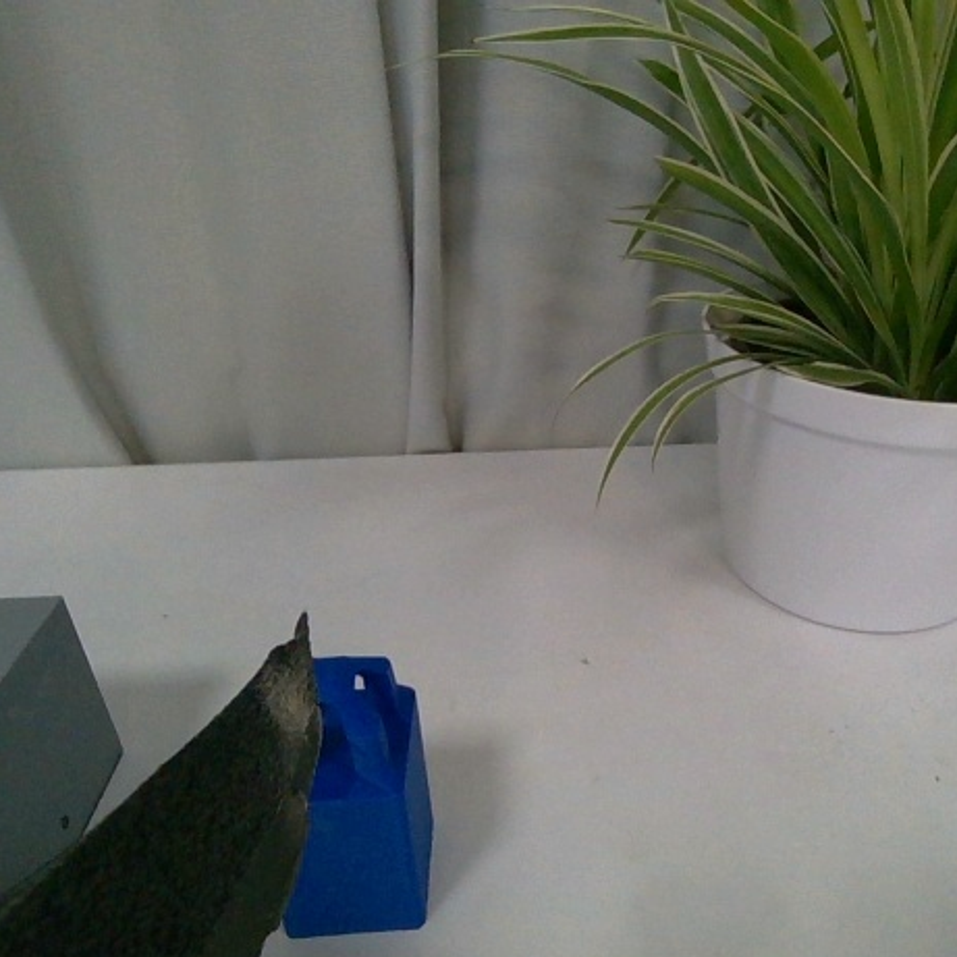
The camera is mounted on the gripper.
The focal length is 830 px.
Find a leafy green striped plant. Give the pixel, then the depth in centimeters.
(912, 187), 32cm
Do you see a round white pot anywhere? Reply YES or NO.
YES
